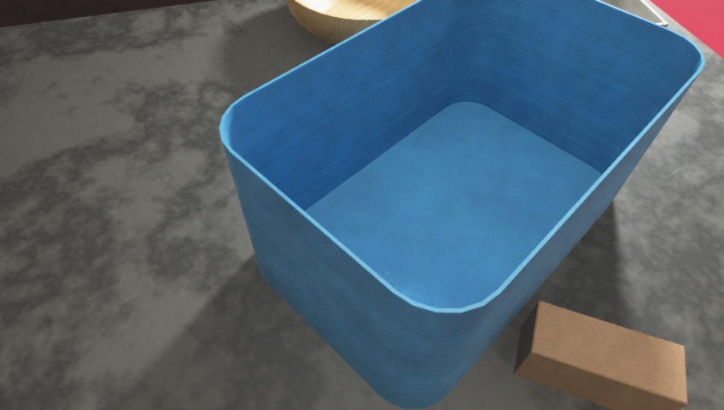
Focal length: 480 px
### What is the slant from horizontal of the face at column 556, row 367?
About 90°

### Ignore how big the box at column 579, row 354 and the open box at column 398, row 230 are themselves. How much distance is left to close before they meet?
About 0.7 cm

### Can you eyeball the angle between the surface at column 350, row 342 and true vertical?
About 0°

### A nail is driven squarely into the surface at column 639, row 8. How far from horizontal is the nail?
About 0°

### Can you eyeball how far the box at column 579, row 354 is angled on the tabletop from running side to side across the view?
About 20°

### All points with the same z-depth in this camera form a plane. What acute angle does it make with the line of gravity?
About 52°

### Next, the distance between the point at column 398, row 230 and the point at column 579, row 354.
About 14.8 cm

